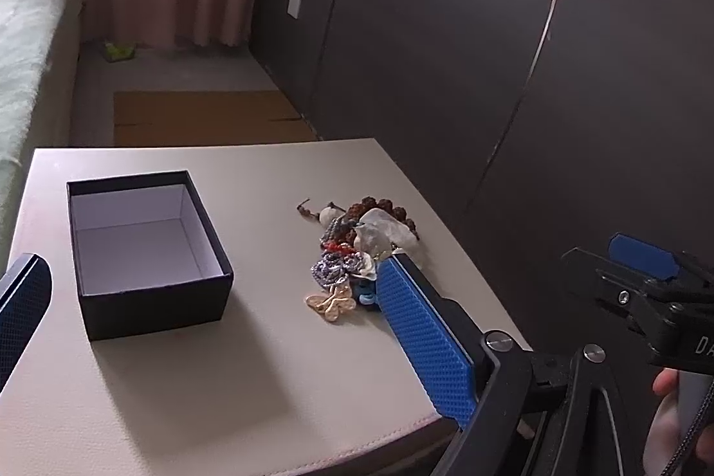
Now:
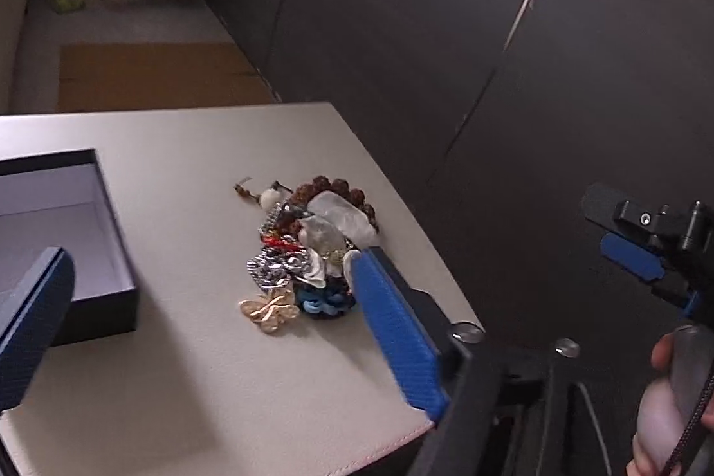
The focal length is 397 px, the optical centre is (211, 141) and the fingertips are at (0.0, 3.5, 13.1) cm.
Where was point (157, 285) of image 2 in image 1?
[238, 284]
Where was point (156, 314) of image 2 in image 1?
[238, 307]
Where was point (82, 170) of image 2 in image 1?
[175, 190]
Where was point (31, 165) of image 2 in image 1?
[132, 184]
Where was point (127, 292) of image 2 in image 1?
[222, 281]
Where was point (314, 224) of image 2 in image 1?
[366, 231]
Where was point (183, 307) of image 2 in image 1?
[259, 301]
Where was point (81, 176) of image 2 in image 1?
[173, 195]
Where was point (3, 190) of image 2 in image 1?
[104, 205]
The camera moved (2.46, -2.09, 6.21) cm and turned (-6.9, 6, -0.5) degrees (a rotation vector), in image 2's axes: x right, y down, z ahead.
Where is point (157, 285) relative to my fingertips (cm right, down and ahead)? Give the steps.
Same point in image 1: (238, 284)
Lens distortion: small
Corrected for the turn = (238, 284) rotated by (6.9, -6, 0.5) degrees = (195, 232)
Parallax in y = 232 − 285 = -53 px
Pixels from centre = 232 − 141 = 91 px
Depth = (focal length × move down − pixels from centre × move ahead) / parallax = (397 × (-2.09) − 91 × 6.21) / (-53) = (-829.73 − 565.11) / (-53) = -1394.84 / (-53) = 26.3 cm
Right of the camera ≈ -3.8 cm
Down from the camera ≈ 10.1 cm
From the fingertips = (right, down, depth) − fingertips = (-3.8, 10.1, 26.3) − (0.0, 3.5, 13.1) = (-3.8, 6.6, 13.2) cm
Between the fingers? no
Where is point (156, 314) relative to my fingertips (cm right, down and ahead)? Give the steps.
Same point in image 1: (238, 307)
Lens distortion: small
Corrected for the turn = (238, 307) rotated by (6.9, -6, 0.5) degrees = (195, 253)
Parallax in y = 253 − 314 = -61 px
Pixels from centre = 253 − 141 = 112 px
Depth = (focal length × move down − pixels from centre × move ahead) / parallax = (397 × (-2.09) − 112 × 6.21) / (-61) = (-829.73 − 695.52) / (-61) = -1525.25 / (-61) = 25.0 cm
Right of the camera ≈ -3.8 cm
Down from the camera ≈ 11.8 cm
From the fingertips = (right, down, depth) − fingertips = (-3.8, 11.8, 25.0) − (0.0, 3.5, 13.1) = (-3.8, 8.3, 11.9) cm
Between the fingers? no
